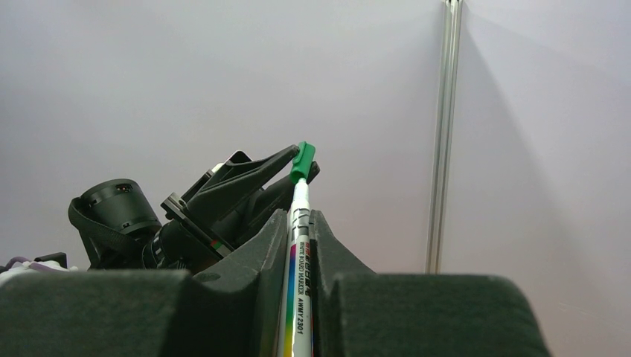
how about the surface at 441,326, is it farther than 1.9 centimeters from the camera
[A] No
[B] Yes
[B] Yes
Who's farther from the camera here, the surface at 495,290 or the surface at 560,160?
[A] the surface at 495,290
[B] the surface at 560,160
[B] the surface at 560,160
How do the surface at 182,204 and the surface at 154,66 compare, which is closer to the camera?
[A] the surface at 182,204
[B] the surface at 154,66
[A] the surface at 182,204
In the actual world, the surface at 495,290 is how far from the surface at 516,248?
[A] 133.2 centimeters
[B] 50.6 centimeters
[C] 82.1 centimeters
[C] 82.1 centimeters
